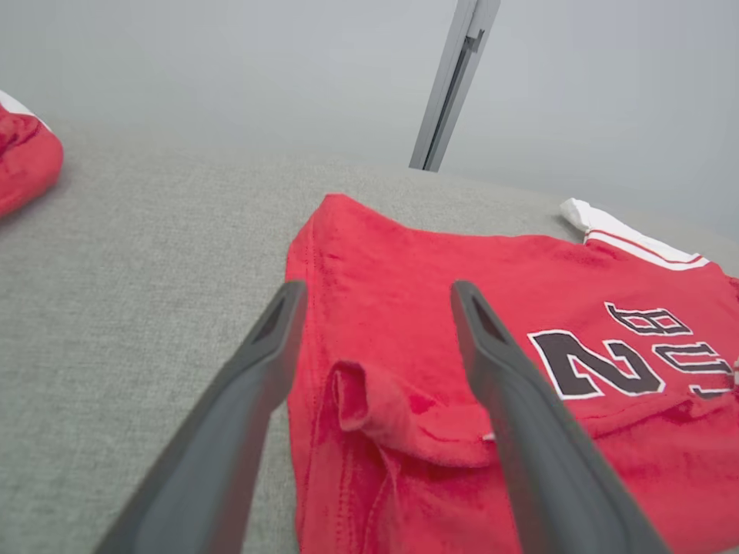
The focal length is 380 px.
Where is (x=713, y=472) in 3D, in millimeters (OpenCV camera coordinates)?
(173, 99, 174)

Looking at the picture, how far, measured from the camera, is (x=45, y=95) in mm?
603

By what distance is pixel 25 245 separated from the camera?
208mm

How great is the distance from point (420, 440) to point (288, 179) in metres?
0.254

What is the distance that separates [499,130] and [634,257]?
0.464 meters

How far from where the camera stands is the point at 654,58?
0.626 metres

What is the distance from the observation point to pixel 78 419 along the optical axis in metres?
0.148

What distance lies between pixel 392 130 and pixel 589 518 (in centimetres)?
70.1

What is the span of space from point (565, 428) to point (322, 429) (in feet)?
0.358

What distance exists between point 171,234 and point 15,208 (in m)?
0.084

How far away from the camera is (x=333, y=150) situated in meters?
0.695

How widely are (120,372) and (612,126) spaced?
2.852 ft

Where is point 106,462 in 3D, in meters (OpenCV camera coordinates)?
(-0.096, 0.068, 0.141)

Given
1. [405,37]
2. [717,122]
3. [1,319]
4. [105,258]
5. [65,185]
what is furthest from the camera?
[717,122]

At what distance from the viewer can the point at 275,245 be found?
0.249 metres

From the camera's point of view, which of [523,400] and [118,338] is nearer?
[523,400]

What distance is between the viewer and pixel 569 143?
2.376 ft

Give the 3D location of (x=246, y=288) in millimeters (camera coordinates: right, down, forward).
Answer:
(-68, 6, 214)

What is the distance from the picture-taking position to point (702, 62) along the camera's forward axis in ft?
2.071

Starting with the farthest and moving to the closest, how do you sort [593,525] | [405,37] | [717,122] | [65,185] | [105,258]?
[717,122], [405,37], [65,185], [105,258], [593,525]

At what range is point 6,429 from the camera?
0.461 ft

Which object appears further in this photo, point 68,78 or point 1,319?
point 68,78

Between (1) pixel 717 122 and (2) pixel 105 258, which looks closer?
(2) pixel 105 258
